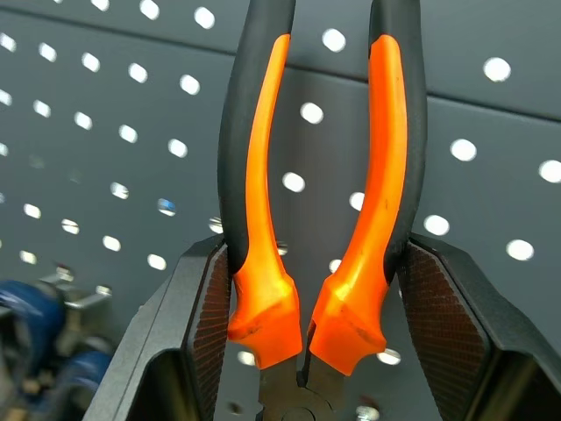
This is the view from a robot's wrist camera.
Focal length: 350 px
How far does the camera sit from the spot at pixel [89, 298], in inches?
5.6 in

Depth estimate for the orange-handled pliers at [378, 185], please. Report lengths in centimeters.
8.2 cm

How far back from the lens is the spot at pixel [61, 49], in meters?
0.135 m

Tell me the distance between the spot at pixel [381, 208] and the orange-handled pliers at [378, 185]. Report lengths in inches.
0.2 in

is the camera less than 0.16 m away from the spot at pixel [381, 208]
Yep

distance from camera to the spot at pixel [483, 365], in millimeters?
60 mm

